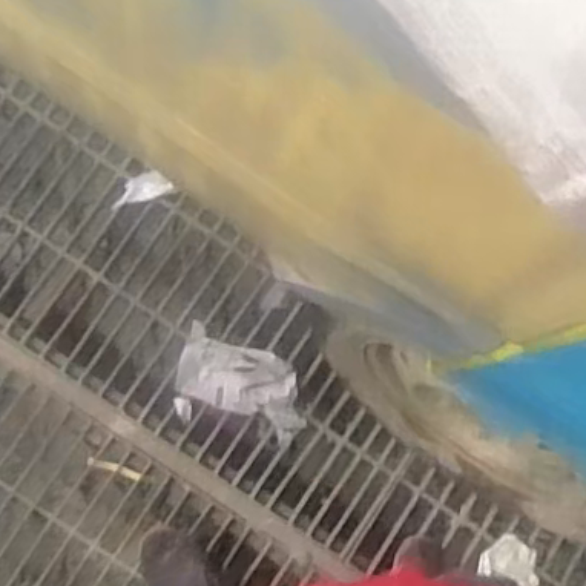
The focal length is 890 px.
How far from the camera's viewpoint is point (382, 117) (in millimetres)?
615

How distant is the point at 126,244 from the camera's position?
1.592m

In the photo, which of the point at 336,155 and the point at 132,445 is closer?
the point at 336,155

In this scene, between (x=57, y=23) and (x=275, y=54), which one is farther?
(x=57, y=23)

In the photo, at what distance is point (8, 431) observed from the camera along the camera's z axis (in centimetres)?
151.8

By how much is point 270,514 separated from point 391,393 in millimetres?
299

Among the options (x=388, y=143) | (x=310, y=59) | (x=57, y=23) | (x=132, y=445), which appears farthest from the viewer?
(x=132, y=445)

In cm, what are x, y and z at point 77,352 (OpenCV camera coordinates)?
(-37.5, 10.3, 152.8)

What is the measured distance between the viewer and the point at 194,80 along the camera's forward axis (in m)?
0.737

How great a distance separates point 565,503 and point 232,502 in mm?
547

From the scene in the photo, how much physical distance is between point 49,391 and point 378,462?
0.586 meters

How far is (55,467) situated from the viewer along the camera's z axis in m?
1.535

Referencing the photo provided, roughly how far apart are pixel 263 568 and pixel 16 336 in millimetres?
583

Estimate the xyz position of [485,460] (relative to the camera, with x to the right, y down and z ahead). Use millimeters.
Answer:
(312, 274, 1448)

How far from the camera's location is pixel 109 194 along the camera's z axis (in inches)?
61.72

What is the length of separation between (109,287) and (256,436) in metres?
0.375

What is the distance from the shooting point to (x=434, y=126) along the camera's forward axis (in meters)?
0.598

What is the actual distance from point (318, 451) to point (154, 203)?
0.523 meters

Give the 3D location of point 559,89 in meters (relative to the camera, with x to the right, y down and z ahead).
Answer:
(0.104, -0.079, 0.368)

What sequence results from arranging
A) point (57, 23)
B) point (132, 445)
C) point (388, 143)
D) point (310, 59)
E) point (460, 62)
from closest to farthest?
point (460, 62)
point (310, 59)
point (388, 143)
point (57, 23)
point (132, 445)

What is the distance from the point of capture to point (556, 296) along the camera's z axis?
691 mm

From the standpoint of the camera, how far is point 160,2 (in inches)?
25.19

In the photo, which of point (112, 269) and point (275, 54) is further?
point (112, 269)
